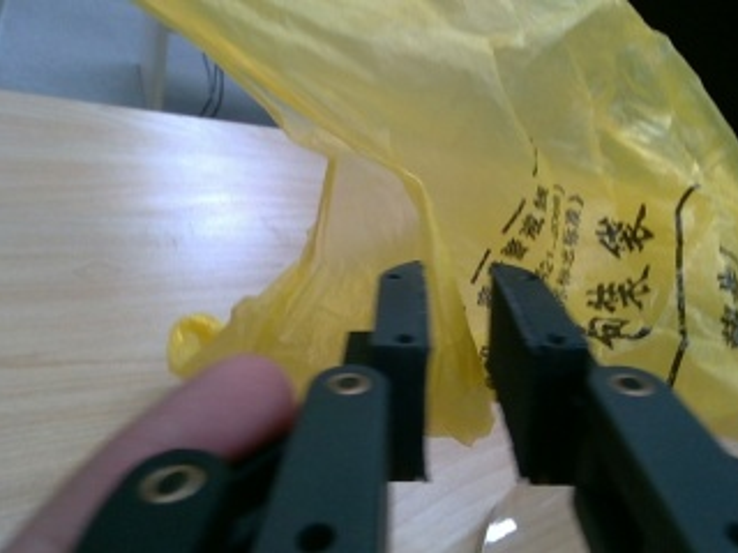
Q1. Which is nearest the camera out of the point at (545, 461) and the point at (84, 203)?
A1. point at (545, 461)

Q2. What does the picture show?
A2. A black gripper is at a thin yellow plastic bag with black printed characters, with a person's finger visible at the lower left.

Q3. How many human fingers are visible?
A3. One finger.

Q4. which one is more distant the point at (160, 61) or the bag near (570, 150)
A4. point at (160, 61)

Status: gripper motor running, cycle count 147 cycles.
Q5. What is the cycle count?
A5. 147 cycles.

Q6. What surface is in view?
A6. A light wood-grain tabletop.

